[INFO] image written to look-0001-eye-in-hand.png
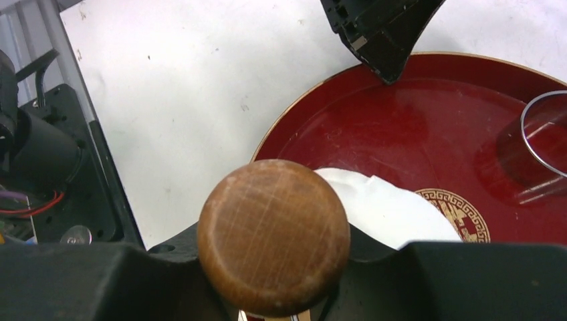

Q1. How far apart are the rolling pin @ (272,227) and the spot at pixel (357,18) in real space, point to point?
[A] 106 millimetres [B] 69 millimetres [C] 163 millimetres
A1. [C]

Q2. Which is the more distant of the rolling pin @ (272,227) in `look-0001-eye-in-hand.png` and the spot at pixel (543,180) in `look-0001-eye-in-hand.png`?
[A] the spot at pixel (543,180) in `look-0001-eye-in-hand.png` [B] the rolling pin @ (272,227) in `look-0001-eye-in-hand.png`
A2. [A]

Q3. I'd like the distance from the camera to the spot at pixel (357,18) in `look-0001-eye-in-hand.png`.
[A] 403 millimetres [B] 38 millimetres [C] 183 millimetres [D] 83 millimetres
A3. [C]

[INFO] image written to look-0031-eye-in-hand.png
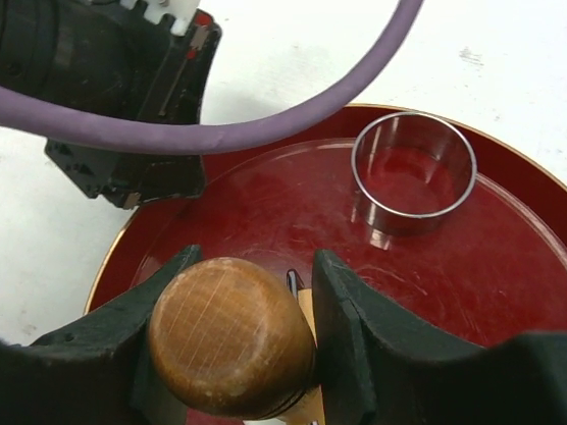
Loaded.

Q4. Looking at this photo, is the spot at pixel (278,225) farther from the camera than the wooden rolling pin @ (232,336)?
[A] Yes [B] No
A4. [A]

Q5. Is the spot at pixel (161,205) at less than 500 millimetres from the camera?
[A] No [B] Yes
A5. [B]

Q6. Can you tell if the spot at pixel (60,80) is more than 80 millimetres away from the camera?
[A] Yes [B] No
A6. [A]

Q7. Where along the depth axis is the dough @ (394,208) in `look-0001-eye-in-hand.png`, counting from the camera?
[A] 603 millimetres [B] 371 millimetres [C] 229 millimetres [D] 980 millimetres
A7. [C]

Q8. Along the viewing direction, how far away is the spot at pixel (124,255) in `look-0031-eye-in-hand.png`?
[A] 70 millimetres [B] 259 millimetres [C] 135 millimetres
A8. [B]

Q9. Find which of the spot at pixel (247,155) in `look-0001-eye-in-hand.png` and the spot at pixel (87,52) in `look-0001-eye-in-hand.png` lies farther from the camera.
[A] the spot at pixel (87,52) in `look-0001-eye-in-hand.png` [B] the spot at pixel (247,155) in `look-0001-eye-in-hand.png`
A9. [A]

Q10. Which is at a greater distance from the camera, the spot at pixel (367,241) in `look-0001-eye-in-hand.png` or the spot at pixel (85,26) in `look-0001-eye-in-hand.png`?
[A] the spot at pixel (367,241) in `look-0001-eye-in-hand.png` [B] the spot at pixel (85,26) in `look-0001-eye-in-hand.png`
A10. [B]

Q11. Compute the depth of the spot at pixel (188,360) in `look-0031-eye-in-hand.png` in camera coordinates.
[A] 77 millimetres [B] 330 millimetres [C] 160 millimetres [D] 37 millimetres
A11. [A]

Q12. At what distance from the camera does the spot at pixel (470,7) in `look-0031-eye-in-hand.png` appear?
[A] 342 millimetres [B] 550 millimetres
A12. [A]

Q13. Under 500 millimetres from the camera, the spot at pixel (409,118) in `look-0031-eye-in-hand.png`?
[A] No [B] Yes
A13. [B]

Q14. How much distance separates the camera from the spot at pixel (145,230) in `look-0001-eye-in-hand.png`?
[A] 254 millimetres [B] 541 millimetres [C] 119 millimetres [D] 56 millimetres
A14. [A]

